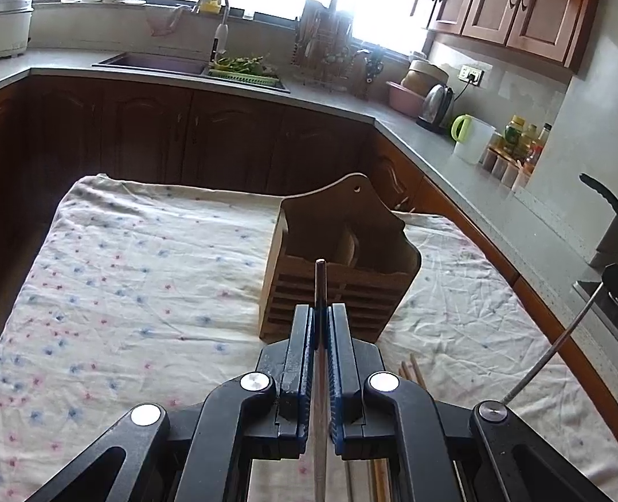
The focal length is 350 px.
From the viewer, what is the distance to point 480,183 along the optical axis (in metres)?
0.985

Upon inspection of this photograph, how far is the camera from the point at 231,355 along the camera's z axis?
0.354m

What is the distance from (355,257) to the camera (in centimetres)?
33.1

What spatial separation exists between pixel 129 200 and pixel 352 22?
1.482m

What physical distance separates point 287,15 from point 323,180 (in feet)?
3.300

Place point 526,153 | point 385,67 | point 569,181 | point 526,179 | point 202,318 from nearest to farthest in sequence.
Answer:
point 202,318 → point 569,181 → point 526,179 → point 526,153 → point 385,67

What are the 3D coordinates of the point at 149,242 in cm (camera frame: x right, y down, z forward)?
(-22.1, -1.0, 45.8)

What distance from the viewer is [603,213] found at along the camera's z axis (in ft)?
2.244

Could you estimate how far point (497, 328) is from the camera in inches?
20.01

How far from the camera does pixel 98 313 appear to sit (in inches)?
13.25

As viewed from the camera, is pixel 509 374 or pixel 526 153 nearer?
pixel 509 374

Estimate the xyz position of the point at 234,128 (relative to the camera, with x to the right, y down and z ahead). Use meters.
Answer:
(-0.285, -0.460, 1.258)

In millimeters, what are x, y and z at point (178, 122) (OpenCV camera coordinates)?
(-490, -472, 1195)

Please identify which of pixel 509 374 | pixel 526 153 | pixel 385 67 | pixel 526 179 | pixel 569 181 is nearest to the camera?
pixel 509 374

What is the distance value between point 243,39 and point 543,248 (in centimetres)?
157.0

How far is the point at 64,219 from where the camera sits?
1.414 feet

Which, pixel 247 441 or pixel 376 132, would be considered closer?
pixel 247 441

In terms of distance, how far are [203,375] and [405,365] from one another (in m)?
0.234

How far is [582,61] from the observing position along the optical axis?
70.2cm

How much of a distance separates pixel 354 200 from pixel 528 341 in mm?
395

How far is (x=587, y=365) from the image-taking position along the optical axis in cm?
44.3

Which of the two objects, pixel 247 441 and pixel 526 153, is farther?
pixel 526 153

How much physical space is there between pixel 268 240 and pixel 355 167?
1001 millimetres
